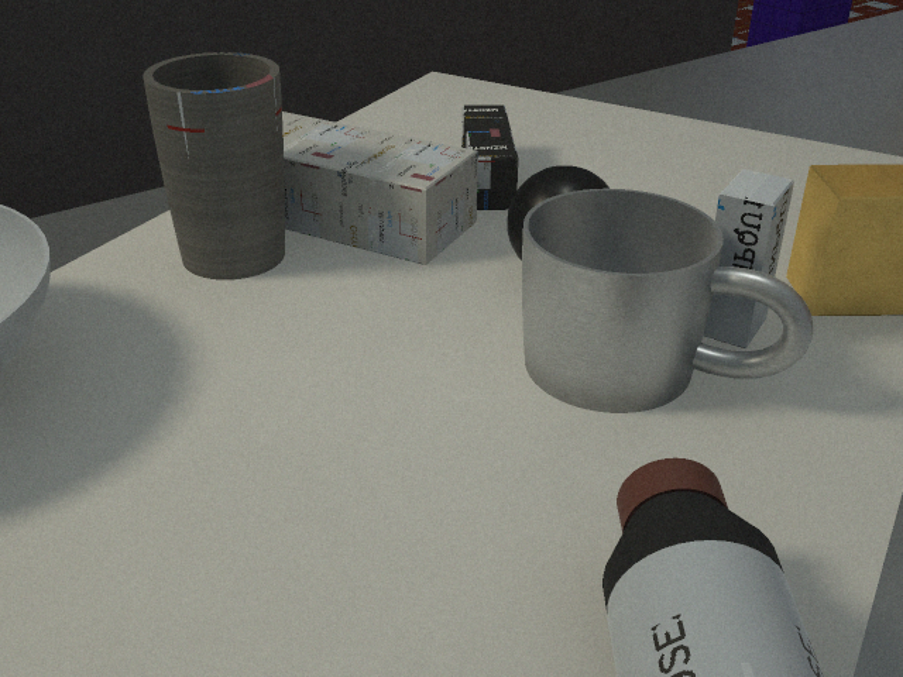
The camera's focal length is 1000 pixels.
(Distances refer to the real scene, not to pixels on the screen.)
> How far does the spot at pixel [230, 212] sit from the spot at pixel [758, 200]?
roughly 21.3 centimetres
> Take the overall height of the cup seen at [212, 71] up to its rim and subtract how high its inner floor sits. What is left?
roughly 8.1 centimetres
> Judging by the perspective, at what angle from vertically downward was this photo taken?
roughly 58°
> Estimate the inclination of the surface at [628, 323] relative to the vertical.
roughly 2°
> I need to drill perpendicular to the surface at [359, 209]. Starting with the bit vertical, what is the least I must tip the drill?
roughly 90°
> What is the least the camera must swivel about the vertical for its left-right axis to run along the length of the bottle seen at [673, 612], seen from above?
roughly 90°
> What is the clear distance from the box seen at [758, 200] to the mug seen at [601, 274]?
roughly 0.9 centimetres
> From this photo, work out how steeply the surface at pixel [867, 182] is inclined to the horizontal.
roughly 0°
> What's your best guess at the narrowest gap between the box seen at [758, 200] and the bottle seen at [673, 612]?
roughly 12.2 centimetres
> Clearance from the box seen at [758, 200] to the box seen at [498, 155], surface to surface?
roughly 12.5 centimetres
